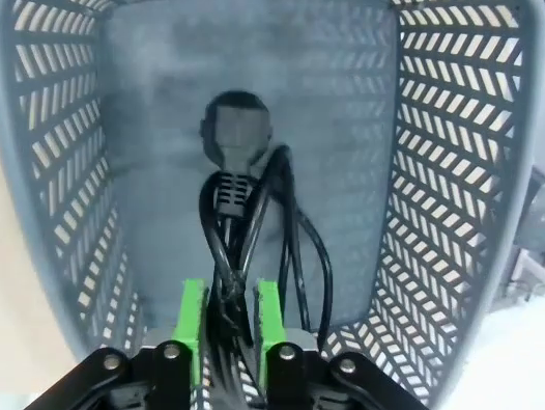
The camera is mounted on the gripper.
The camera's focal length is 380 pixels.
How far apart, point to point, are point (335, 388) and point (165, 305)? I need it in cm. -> 22.8 cm
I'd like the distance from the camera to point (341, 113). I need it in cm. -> 25.3 cm
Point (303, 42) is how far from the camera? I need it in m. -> 0.226 m
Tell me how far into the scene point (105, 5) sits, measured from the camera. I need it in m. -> 0.177 m
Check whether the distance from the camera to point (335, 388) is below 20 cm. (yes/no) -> yes
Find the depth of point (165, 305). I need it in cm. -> 28.9 cm
